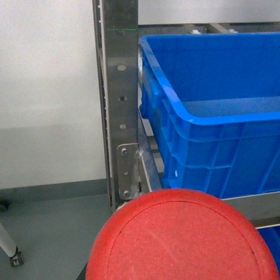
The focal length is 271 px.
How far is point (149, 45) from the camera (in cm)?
51.2
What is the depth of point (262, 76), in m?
0.64
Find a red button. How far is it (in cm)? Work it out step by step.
Position in the image: (184, 259)
Opposite edges: (91, 250), (269, 250)
Size in pixels = 269 − 91 = 178 px
Actual size ≈ 4.6 cm
Distance from the camera = focal length × actual size ÷ size in pixels = 271 × 4.6 ÷ 178 = 7.0 cm
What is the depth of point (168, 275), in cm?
6.4
